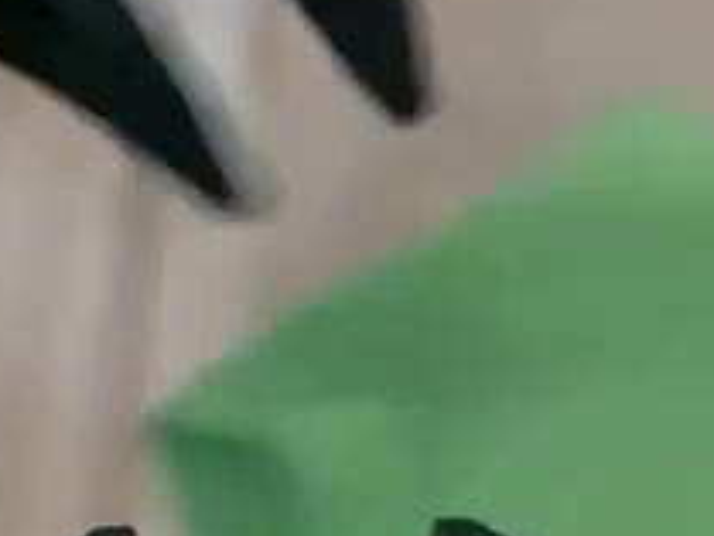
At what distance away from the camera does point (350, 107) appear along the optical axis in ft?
1.218

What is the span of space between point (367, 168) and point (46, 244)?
0.488 feet

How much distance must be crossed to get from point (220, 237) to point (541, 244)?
0.385 ft

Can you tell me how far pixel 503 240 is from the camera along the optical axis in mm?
303

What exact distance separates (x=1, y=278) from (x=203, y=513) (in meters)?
0.179

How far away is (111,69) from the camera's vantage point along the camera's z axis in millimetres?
194

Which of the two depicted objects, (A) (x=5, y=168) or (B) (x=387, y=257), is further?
(A) (x=5, y=168)

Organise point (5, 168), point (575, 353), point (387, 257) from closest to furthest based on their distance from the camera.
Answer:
point (575, 353)
point (387, 257)
point (5, 168)

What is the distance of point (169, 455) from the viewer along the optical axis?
321 millimetres

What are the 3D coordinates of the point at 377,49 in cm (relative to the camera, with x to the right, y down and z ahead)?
(0.3, -4.1, 21.8)

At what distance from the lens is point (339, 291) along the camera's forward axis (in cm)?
32.3

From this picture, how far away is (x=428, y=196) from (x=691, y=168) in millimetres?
73

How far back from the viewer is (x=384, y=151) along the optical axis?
350mm

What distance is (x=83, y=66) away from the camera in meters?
0.198

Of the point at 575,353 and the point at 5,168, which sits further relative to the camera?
the point at 5,168

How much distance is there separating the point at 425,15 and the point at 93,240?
142 millimetres

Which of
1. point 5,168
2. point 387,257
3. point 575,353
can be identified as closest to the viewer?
point 575,353

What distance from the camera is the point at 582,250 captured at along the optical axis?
287mm

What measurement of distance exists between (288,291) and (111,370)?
7.1 cm

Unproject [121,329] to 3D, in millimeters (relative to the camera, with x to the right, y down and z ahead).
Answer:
(-80, 21, 369)

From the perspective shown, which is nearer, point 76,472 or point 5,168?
point 76,472

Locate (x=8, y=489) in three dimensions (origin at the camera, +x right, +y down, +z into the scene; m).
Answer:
(-0.116, 0.073, 0.352)

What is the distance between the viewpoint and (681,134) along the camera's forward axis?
0.293 m
